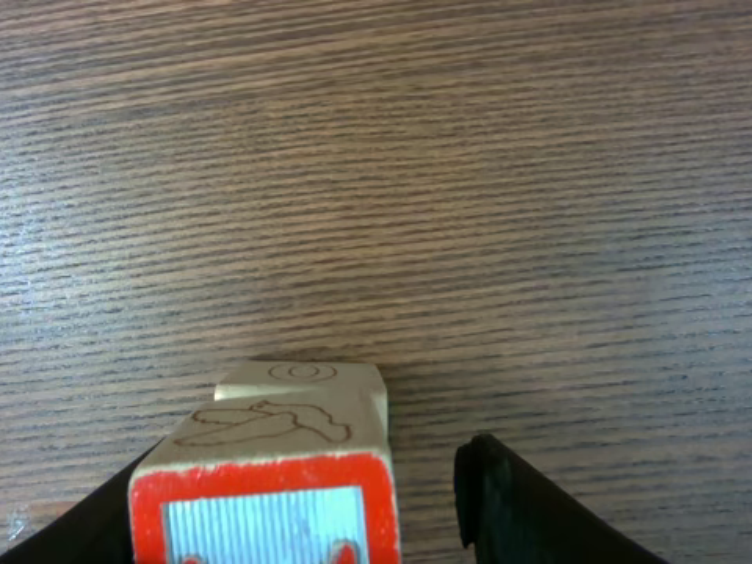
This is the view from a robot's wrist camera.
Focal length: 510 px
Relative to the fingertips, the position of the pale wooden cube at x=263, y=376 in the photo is higher.
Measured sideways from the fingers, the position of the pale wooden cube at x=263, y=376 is 0.5 inches to the left.
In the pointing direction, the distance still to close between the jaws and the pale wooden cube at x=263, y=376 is 0.4 inches.
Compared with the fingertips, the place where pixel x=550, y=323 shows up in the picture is higher.
